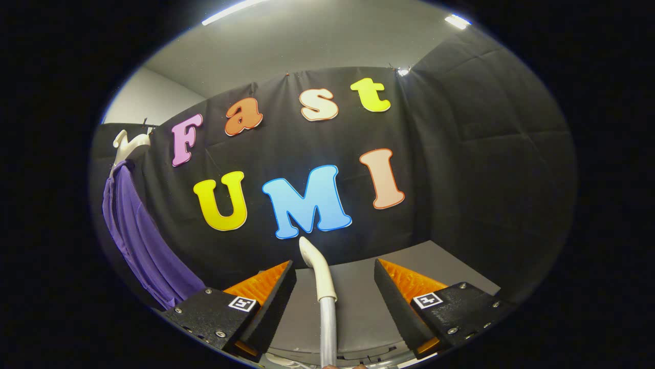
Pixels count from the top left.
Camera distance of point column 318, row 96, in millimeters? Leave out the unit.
743

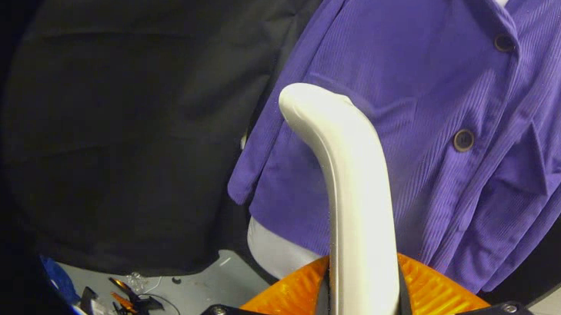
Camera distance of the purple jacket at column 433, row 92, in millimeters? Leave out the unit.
202

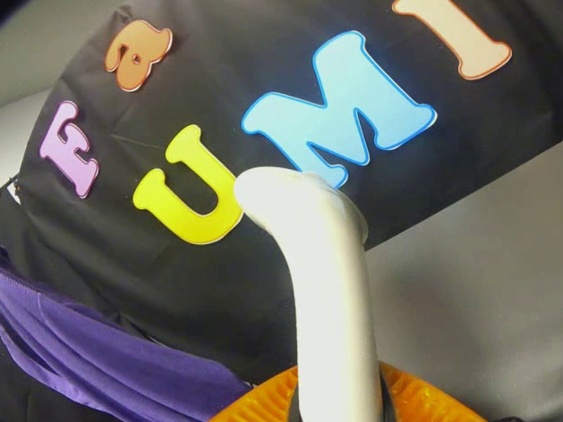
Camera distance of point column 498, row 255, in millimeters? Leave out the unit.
228

